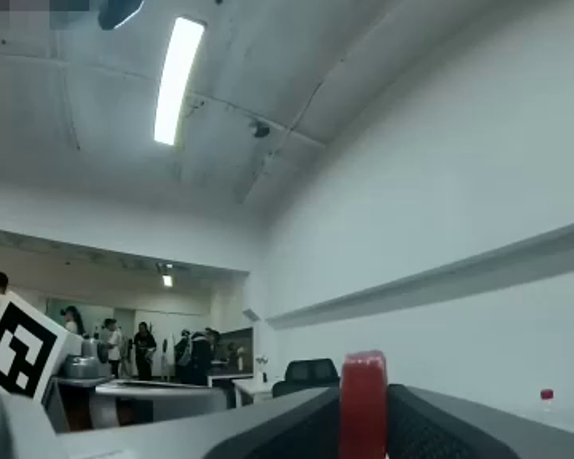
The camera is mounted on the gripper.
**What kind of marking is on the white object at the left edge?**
A black-and-white square marker pattern

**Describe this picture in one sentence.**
A low, tilted view from a gripper shows a red object between dark jaws in a white-walled room, with several people standing in the background.

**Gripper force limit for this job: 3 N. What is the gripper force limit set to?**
3 N

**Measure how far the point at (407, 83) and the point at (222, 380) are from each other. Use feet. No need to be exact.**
Roughly 13 feet.

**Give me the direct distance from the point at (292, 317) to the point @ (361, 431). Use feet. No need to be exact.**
I'd say 9 feet.

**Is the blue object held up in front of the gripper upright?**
The upright object at the gripper is red, not blue.

